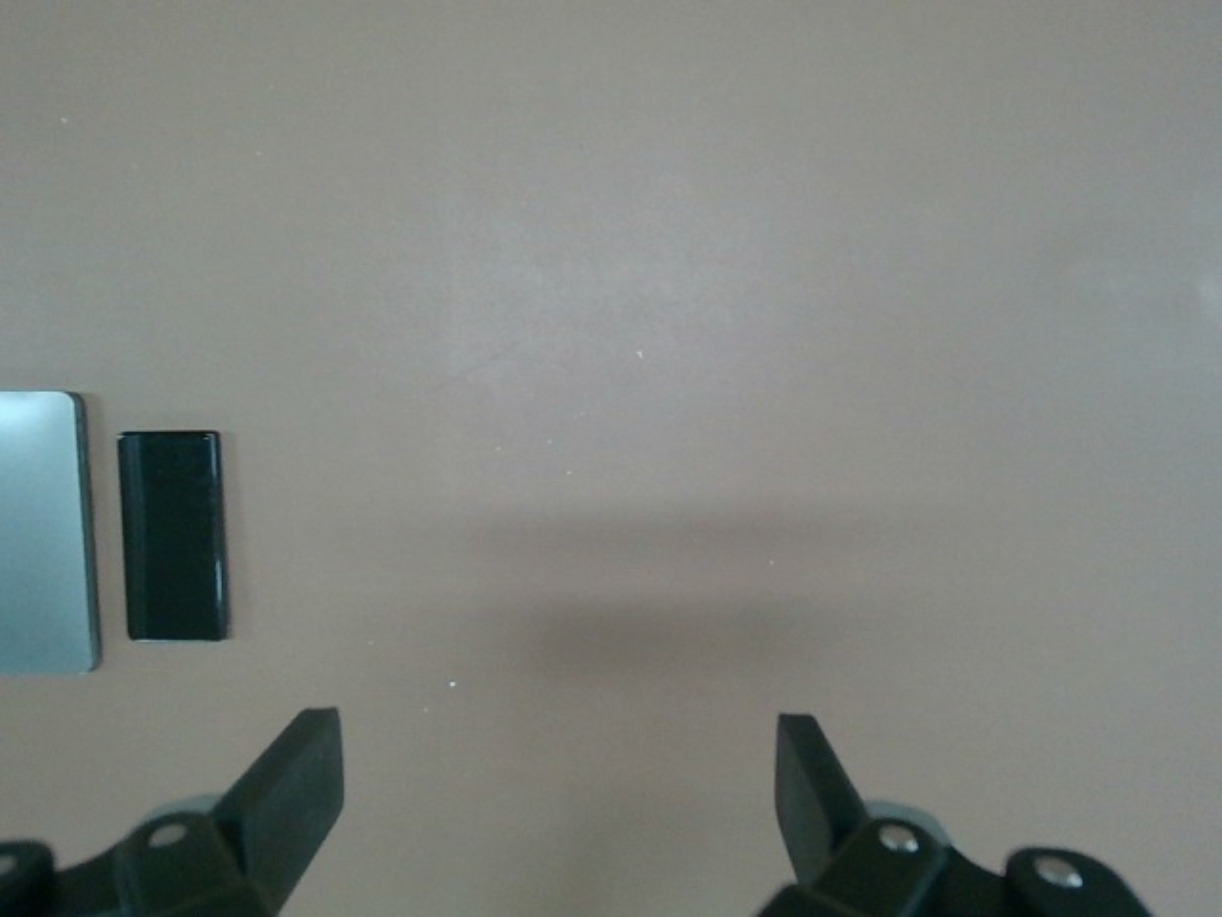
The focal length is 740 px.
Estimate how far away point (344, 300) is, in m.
0.534
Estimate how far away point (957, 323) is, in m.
0.534
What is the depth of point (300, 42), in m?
0.517
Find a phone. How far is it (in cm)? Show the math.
Position in the image: (172, 535)
Endpoints: (168, 432), (179, 640)
Apparent size = sqrt((179 - 168)^2 + (640 - 432)^2) = 208 px
True size: about 15.6 cm
Distance = focal length * true size / apparent size = 740 * 15.6 / 208 = 55.5 cm
